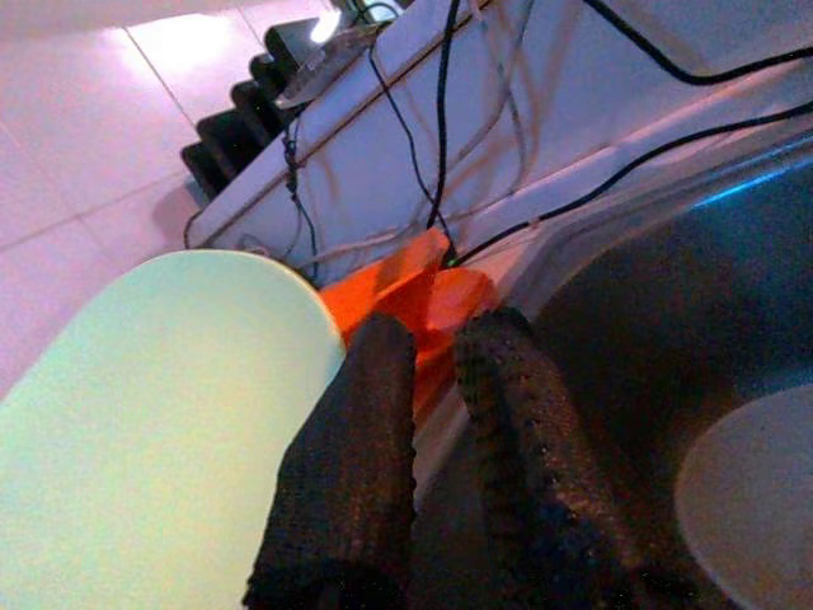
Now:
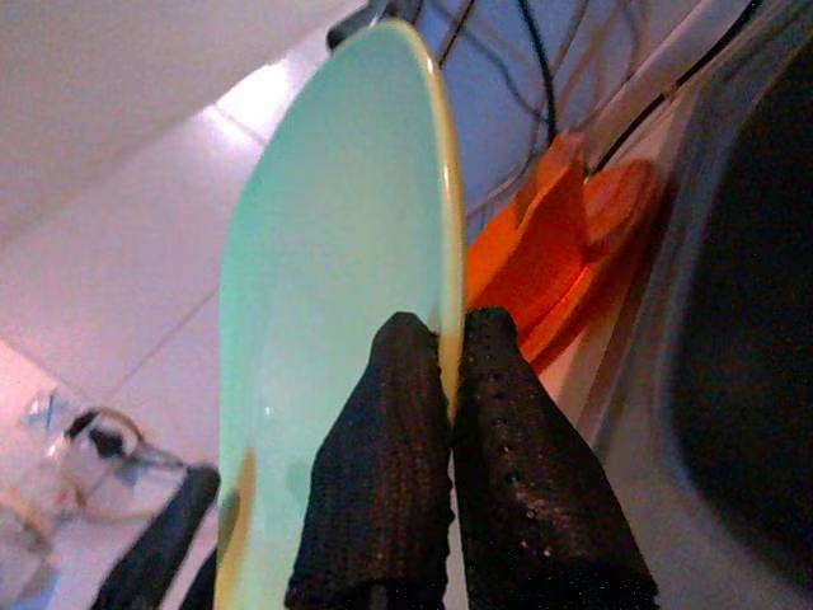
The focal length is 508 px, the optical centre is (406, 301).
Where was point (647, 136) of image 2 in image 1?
[505, 251]
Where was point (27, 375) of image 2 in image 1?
out of view
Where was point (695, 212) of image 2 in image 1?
hidden
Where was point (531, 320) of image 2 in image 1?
hidden
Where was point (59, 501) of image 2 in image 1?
out of view
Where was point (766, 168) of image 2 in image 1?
[568, 324]
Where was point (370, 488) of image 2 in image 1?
on the gripper
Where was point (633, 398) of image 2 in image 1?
hidden
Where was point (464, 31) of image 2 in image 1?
[388, 97]
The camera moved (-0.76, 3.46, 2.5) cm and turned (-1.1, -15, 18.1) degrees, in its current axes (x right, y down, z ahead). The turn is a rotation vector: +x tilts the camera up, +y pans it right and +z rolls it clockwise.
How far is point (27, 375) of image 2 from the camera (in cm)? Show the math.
In image 1: out of view, so can't triangulate
Estimated depth ≈ 75.7 cm
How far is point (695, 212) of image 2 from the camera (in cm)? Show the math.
In image 1: hidden, so can't triangulate
Estimated depth ≈ 26.1 cm
